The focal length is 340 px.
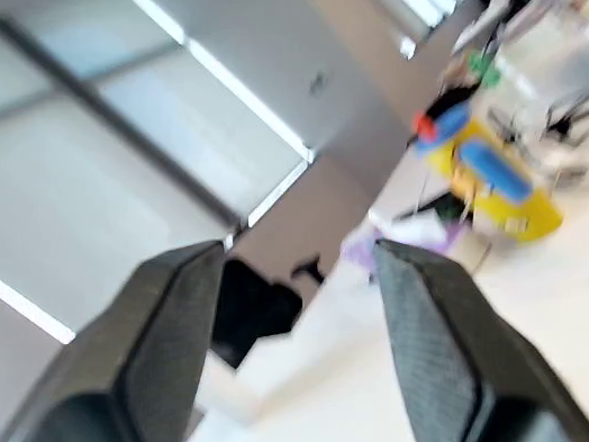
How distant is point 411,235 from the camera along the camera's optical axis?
545 millimetres

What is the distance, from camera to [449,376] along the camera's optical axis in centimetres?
6.1

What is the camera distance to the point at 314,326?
2.508ft

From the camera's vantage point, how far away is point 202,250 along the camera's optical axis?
86mm

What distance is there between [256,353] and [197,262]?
2.895 ft

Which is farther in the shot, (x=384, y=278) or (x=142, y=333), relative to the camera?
(x=384, y=278)

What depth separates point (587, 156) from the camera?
502mm

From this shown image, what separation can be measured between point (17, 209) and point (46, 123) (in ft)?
1.692

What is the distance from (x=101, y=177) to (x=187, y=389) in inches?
80.74

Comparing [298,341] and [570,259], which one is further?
[298,341]

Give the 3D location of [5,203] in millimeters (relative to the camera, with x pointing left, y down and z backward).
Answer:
(1331, -81, -1554)

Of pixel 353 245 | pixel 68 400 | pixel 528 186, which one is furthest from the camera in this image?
pixel 353 245

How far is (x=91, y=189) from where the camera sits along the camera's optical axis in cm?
178.7

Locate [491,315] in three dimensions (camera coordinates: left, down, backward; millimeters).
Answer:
(-36, 17, -63)

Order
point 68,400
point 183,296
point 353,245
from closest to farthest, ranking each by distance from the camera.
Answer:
point 68,400 → point 183,296 → point 353,245

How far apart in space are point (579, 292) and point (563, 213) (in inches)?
6.10

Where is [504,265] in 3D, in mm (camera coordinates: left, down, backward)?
(-284, 62, -465)

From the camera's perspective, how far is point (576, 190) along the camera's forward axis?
18.68 inches

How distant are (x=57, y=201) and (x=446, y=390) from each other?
6.600 ft

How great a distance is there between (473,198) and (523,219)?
0.065 meters

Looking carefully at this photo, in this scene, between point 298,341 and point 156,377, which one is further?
point 298,341

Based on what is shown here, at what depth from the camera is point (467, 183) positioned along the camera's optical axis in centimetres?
44.7

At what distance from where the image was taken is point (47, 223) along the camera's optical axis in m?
1.613
